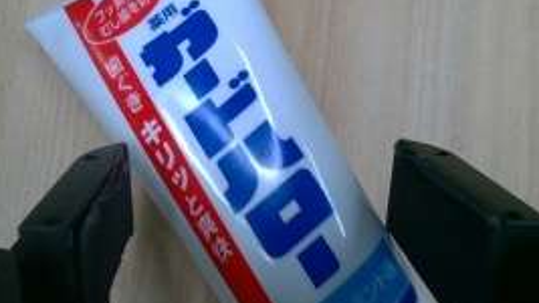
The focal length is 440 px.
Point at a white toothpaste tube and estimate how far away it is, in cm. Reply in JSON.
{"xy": [162, 43], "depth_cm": 10.5}
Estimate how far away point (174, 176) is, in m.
0.10
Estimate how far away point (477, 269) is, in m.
0.07
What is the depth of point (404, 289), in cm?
8.9
